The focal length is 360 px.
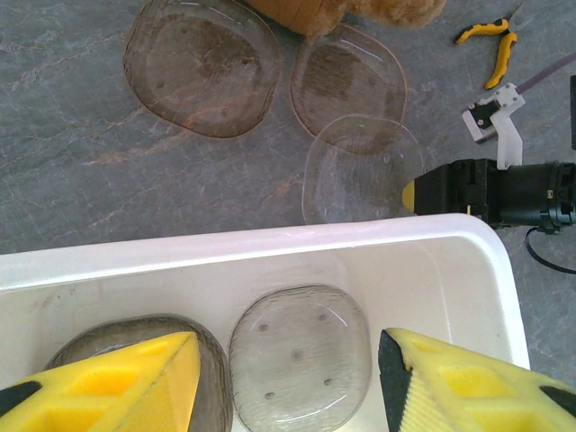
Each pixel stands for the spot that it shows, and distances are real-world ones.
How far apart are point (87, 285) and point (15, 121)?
5.92 inches

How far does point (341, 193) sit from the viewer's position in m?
0.395

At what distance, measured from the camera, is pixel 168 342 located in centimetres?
8.3

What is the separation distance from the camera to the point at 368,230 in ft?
0.639

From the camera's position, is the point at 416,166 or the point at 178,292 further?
the point at 416,166

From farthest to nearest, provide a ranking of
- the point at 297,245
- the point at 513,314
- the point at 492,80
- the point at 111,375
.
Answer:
the point at 492,80
the point at 513,314
the point at 297,245
the point at 111,375

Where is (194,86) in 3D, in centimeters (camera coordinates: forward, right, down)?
(34.8, -8.8, -12.8)

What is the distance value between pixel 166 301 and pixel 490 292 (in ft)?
0.848

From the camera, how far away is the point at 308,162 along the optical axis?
0.384 meters

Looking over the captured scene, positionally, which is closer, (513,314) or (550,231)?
(513,314)

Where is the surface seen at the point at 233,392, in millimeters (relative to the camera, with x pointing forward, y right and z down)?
(315, -45, 157)

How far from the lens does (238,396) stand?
0.319 meters

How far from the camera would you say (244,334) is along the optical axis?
33.1 centimetres

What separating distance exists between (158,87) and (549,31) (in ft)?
1.975

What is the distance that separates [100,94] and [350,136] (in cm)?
25.9

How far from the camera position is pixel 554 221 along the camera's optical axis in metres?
0.286

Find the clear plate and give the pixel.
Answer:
[360,171]

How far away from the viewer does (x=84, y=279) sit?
0.147 m
